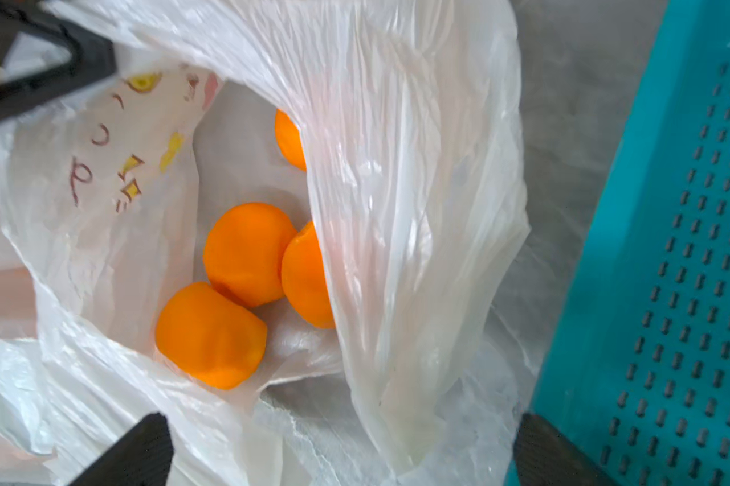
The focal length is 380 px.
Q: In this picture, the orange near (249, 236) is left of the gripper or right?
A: Should be left.
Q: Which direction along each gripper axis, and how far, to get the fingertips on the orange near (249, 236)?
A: The gripper should go 68 millimeters left, 47 millimeters down and 179 millimeters forward.
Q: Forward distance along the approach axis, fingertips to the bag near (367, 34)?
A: Roughly 103 millimeters ahead of the tips.
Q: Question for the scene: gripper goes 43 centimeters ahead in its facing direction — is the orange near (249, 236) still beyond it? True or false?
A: false
